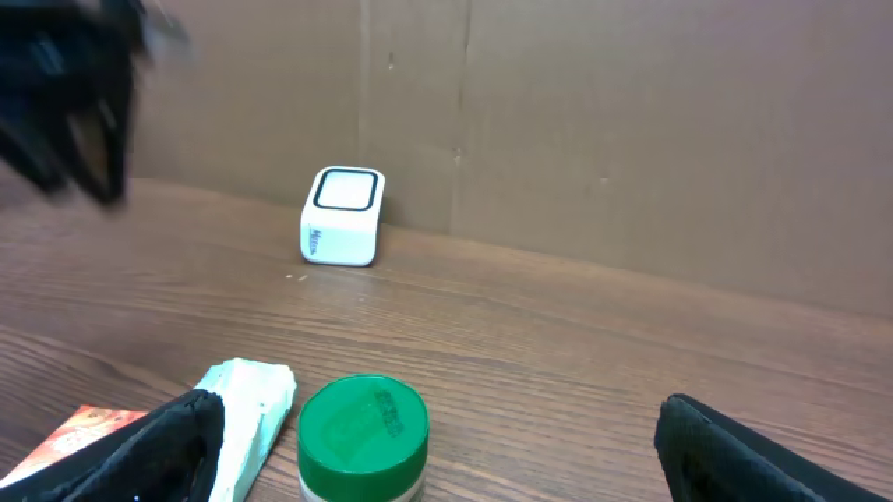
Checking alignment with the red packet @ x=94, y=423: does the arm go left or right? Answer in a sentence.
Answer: In the photo, the red packet @ x=94, y=423 is found to the left of the gripper.
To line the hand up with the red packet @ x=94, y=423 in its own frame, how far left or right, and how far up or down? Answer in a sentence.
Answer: To center the red packet @ x=94, y=423 on the tool axis, the gripper moves 22.0 centimeters left and 14.5 centimeters down.
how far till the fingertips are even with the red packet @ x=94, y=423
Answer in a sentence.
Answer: Moving straight along its axis, the tool tip reaches the level of the red packet @ x=94, y=423 after 13.7 centimeters.
